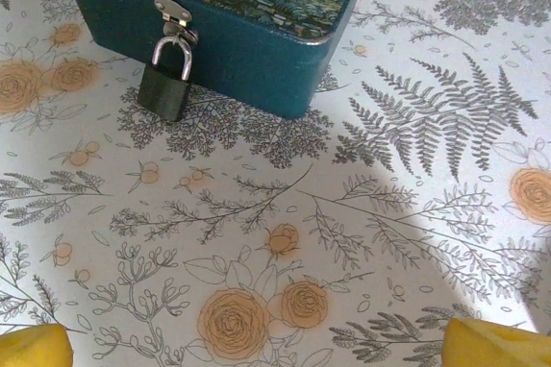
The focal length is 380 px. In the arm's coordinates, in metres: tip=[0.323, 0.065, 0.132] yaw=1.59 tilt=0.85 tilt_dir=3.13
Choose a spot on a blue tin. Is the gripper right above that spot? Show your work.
Blue tin: at (270, 25)
Where the gripper would land: (250, 353)
Error right in the image ≈ 0.012 m
Error up in the image ≈ 0.153 m
Image right, in the arm's axes = (cos(yaw), sin(yaw)) = (cos(1.59), sin(1.59)) = (-0.019, 1.000)
Image up, in the arm's axes = (-sin(yaw), cos(yaw)) = (-1.000, -0.019)
Move = error right * image right + error up * image up = 0.012 * (-0.019, 1.000) + 0.153 * (-1.000, -0.019) = (-0.153, 0.009) m
Goal = tip + move = (0.323, 0.065) + (-0.153, 0.009) = (0.170, 0.074) m
Distance to move = sqrt((-0.153)^2 + 0.009^2) = 0.153 m
Lined up (within 0.02 m)? 0.153 >= 0.02, so no
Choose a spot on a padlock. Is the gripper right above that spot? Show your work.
Padlock: at (163, 93)
Where the gripper would land: (250, 353)
Error right in the image ≈ -0.053 m
Error up in the image ≈ 0.153 m
Image right, in the arm's axes = (cos(yaw), sin(yaw)) = (cos(1.59), sin(1.59)) = (-0.019, 1.000)
Image up, in the arm's axes = (-sin(yaw), cos(yaw)) = (-1.000, -0.019)
Move = error right * image right + error up * image up = -0.053 * (-0.019, 1.000) + 0.153 * (-1.000, -0.019) = (-0.152, -0.056) m
Goal = tip + move = (0.323, 0.065) + (-0.152, -0.056) = (0.171, 0.009) m
Distance to move = sqrt((-0.152)^2 + (-0.056)^2) = 0.162 m
Lined up (within 0.02 m)? 0.162 >= 0.02, so no
